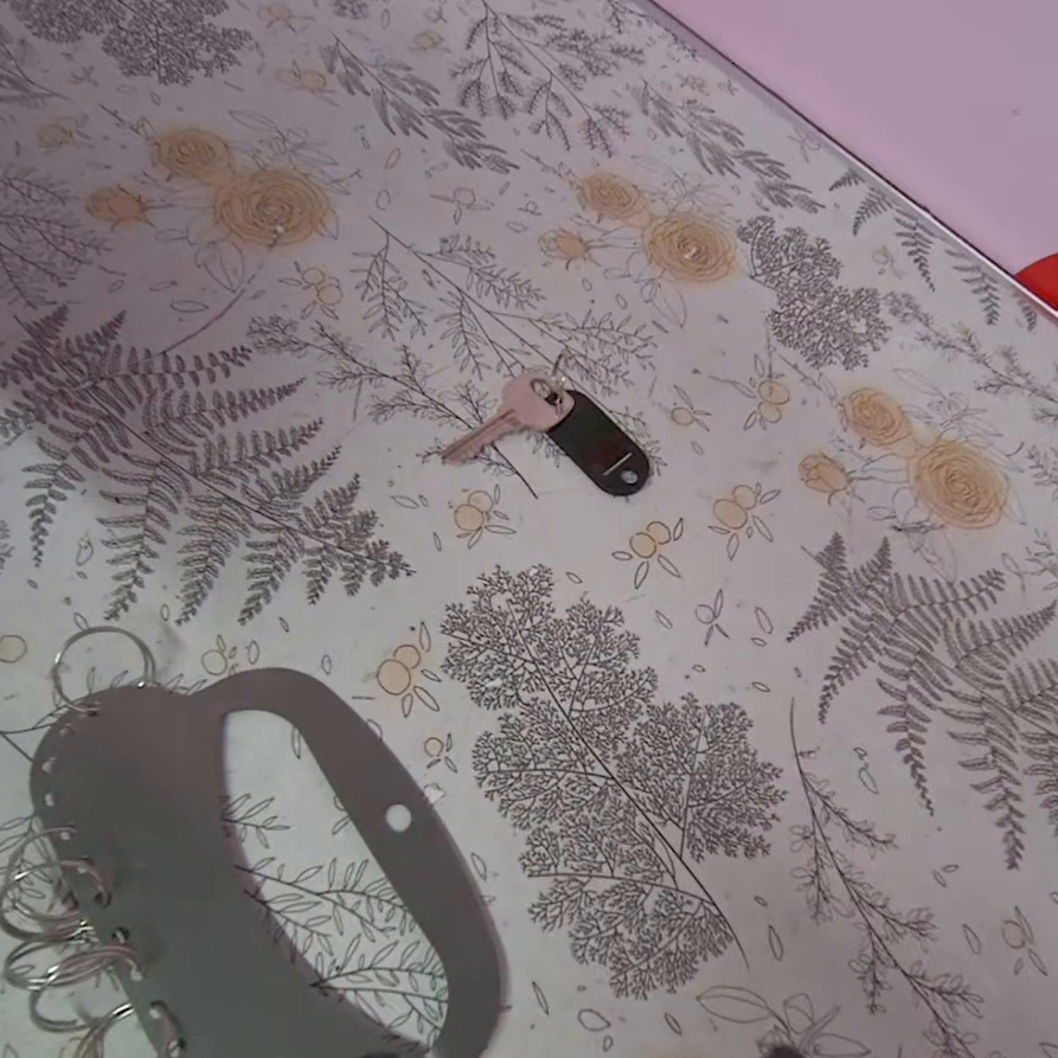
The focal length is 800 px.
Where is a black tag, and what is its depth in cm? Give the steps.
Location: (589, 438)
Endpoints: (565, 414), (640, 487)
Size in the image = √((640 − 565)² + (487 − 414)²) = 105 px
True size ≈ 3.7 cm
Distance from the camera = focal length × true size / size in the image = 800 × 3.7 / 105 = 28.2 cm
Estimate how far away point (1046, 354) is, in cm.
35.6
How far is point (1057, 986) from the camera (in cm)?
24.0
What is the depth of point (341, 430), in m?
0.279
